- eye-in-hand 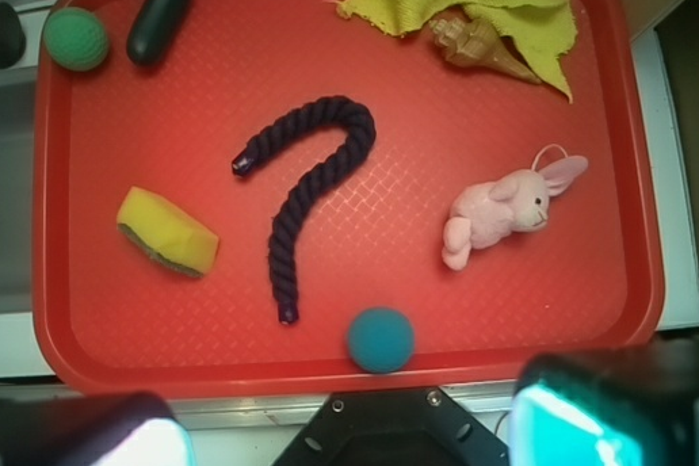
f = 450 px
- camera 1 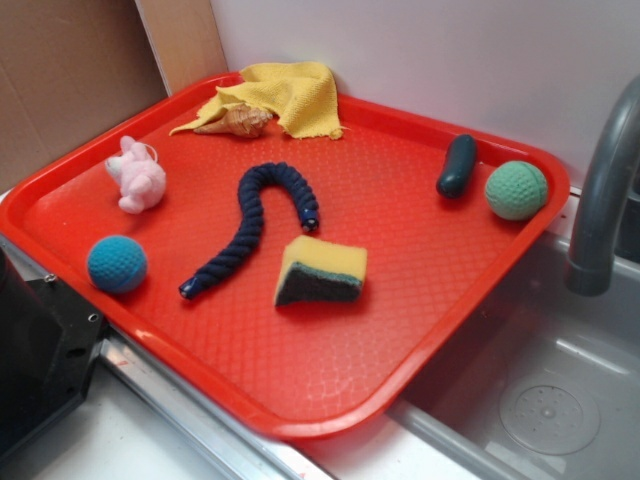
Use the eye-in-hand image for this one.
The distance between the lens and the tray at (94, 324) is 287 millimeters.
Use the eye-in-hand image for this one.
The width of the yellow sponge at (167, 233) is 34 millimeters.
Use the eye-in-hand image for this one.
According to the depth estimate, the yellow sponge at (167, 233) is 262 millimeters from the camera.
